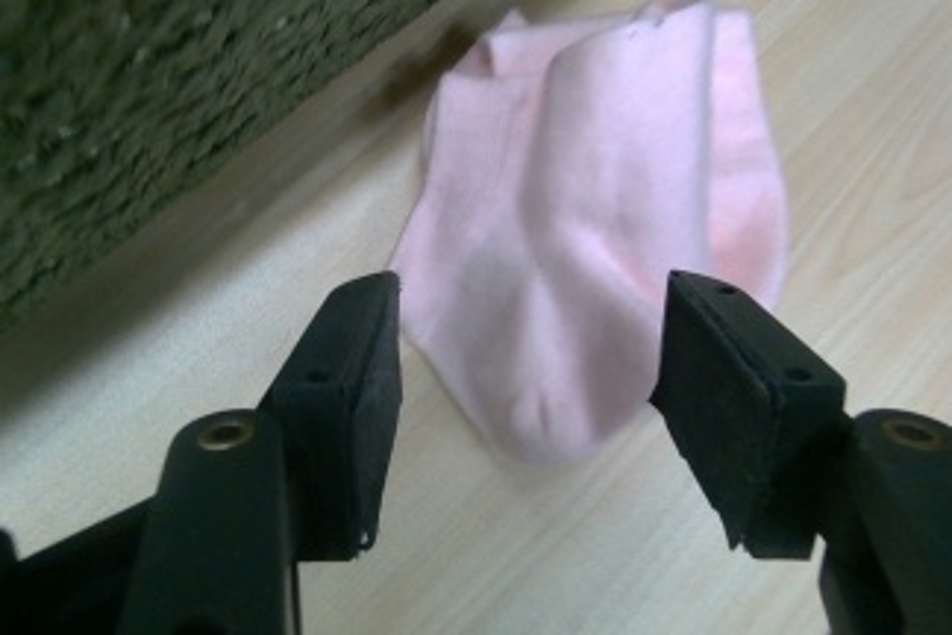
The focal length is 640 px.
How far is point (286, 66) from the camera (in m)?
0.142
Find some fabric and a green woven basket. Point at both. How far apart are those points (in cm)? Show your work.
Fabric: at (606, 171), depth ≈ 14.8 cm
Green woven basket: at (77, 57), depth ≈ 9.2 cm
Difference across the image ≈ 8.9 cm
Depth difference = 14.8 - 9.2 = 5.6 cm
Total distance = sqrt(difference across the image^2 + depth difference^2) = sqrt(8.9^2 + 5.6^2) = 10.5 cm
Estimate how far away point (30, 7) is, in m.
0.079
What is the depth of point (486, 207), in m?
0.164
